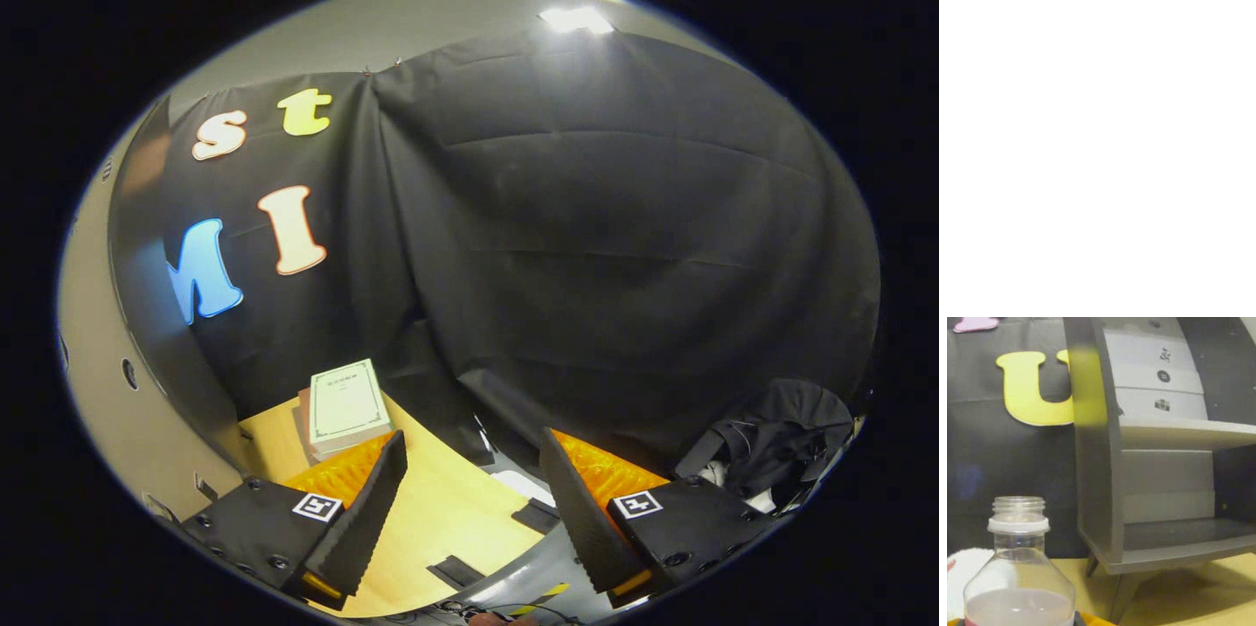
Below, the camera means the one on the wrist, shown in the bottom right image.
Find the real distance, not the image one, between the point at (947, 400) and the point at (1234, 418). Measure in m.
0.863

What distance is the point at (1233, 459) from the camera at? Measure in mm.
612

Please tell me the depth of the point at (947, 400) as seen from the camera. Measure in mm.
743

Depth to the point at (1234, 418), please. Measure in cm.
60.3

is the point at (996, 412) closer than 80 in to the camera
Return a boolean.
True

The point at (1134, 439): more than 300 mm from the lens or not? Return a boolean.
True

